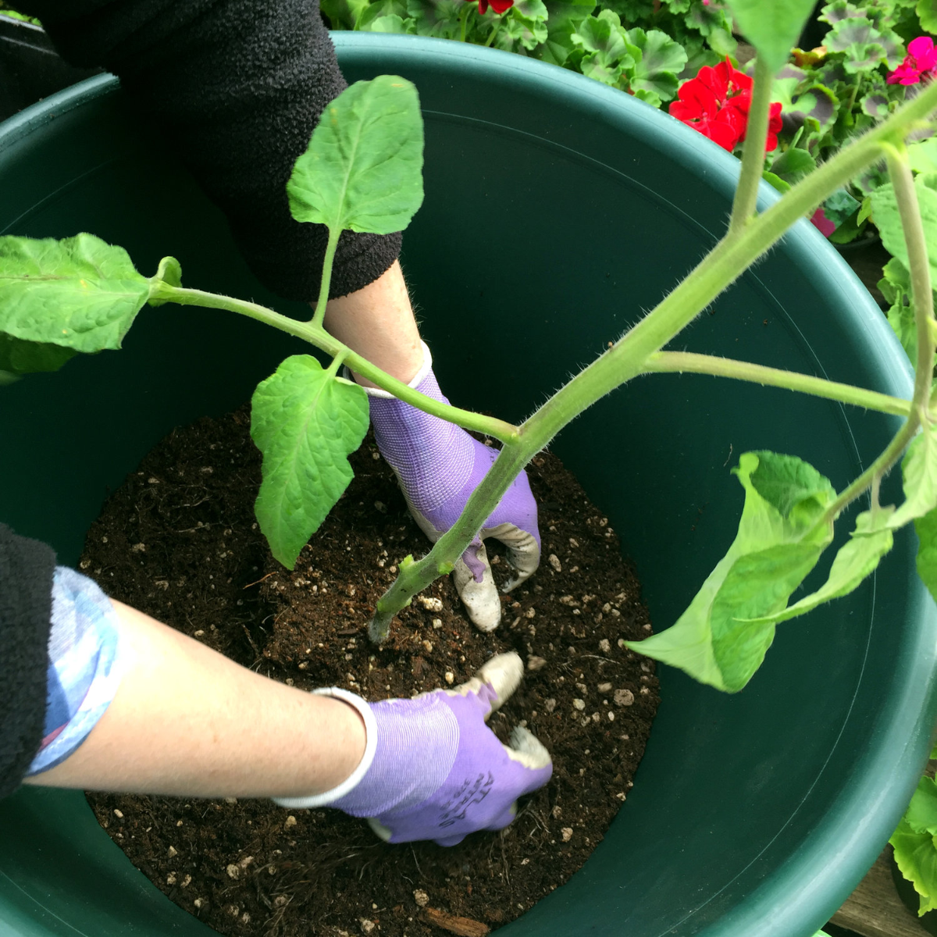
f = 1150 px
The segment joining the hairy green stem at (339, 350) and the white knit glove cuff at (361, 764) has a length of thirty-two centimetres.
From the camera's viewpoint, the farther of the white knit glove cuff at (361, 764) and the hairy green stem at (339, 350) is the white knit glove cuff.
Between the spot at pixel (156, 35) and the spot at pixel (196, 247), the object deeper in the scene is the spot at pixel (196, 247).
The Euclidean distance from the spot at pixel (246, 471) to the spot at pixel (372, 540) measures fourteen centimetres.
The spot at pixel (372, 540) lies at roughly one hundred one centimetres from the camera.
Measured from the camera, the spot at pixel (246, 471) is one hundred four centimetres away.
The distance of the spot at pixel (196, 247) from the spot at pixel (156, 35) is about twenty-four centimetres.
